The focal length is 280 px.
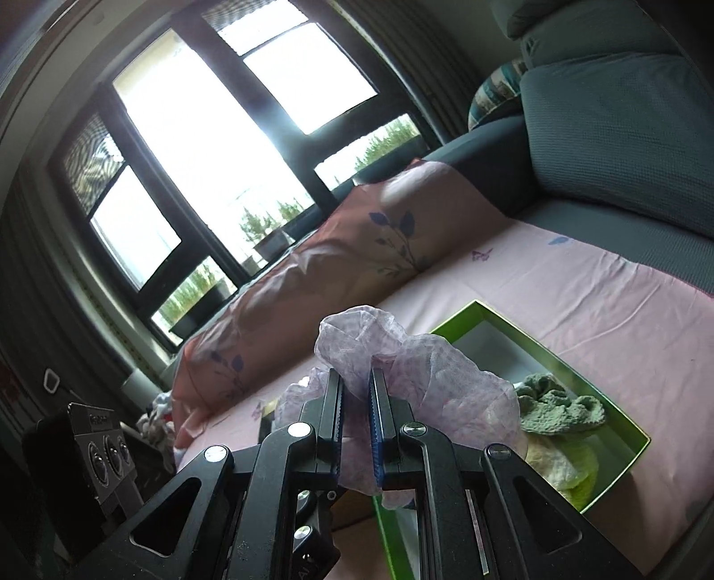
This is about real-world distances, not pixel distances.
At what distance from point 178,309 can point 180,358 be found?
80.2 cm

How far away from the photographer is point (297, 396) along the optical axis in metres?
0.125

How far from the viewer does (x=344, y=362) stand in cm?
11.5

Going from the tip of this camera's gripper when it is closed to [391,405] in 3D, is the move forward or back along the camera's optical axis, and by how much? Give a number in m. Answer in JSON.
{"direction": "back", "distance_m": 0.038}

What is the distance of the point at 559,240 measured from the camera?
412 mm

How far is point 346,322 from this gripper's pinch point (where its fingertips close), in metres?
0.029

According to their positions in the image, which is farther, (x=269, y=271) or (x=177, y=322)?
(x=177, y=322)

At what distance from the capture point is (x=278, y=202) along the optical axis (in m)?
1.303

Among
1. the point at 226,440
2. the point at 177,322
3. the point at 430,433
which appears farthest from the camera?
the point at 177,322

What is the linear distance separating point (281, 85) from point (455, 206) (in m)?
1.103

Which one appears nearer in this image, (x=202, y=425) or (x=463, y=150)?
(x=463, y=150)

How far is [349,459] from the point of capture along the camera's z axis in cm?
11.2

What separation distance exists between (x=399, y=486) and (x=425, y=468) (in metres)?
0.011

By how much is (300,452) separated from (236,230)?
56.54 inches

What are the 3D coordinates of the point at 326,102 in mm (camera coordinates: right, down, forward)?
(-136, -997, 1080)

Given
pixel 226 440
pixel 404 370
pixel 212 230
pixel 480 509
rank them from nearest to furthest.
pixel 480 509 < pixel 404 370 < pixel 226 440 < pixel 212 230

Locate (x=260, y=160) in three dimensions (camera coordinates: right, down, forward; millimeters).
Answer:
(-465, -717, 1177)

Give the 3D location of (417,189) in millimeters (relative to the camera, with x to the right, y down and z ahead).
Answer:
(154, -282, 617)

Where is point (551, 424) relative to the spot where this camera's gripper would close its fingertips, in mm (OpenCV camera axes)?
(137, 47, 14)

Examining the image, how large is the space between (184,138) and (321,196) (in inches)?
32.30

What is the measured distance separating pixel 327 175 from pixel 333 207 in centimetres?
17.3

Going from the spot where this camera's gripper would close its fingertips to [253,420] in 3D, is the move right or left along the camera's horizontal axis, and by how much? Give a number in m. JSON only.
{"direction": "left", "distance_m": 0.236}

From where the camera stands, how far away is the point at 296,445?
0.234 ft

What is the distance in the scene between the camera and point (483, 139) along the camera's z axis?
60.0 centimetres

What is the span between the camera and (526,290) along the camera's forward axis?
1.251 ft

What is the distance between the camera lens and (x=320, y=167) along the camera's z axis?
48.05 inches

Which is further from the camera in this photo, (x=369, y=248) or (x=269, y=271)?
(x=269, y=271)
